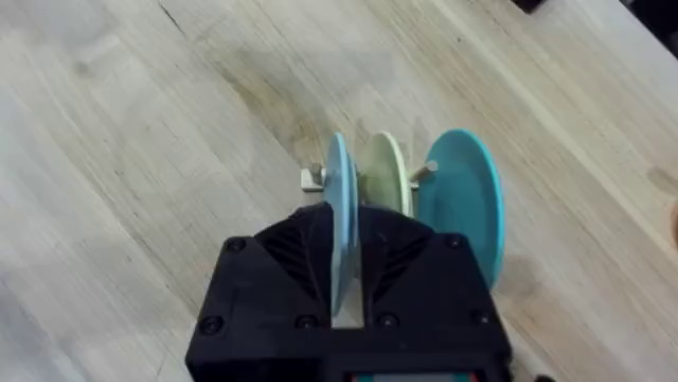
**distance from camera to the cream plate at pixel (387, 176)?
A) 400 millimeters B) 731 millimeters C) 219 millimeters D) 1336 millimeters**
C)

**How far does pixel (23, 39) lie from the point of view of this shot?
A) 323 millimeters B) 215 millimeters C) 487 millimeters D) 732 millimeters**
A)

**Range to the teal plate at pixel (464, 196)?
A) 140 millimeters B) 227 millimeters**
B)

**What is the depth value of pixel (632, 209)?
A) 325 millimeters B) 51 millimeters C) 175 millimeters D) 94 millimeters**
A)

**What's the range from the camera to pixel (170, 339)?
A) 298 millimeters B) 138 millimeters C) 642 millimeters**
A)

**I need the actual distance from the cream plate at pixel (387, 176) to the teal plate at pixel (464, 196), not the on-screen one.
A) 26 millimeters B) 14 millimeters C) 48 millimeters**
C)

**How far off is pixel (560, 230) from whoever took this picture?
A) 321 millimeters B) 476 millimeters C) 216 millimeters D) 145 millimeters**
A)

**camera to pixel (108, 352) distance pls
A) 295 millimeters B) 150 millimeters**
A)

